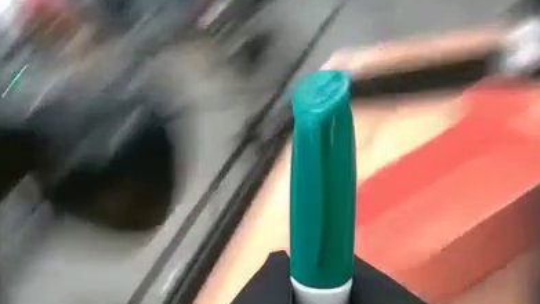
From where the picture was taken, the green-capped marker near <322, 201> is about 8 cm away.
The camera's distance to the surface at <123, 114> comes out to 29 cm.
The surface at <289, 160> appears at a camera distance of 61 cm.
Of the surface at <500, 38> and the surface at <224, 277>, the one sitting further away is the surface at <500, 38>.
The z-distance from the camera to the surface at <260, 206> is 55 cm.
